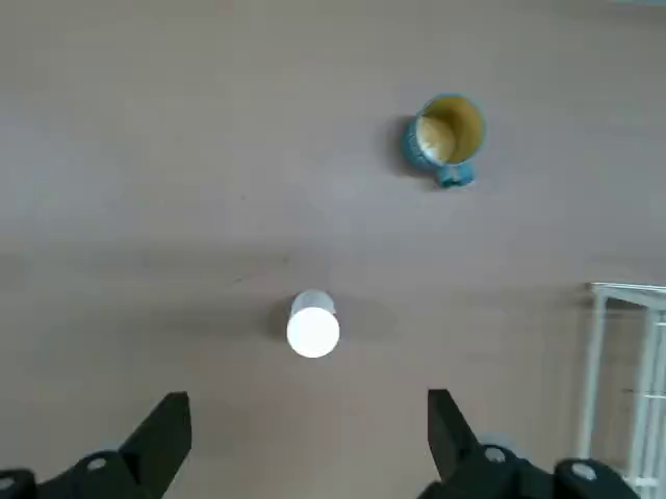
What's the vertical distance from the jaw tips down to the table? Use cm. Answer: ~39.9 centimetres.
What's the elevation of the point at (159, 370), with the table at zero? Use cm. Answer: ~0.0 centimetres.
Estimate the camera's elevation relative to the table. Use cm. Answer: ~55.0 centimetres.
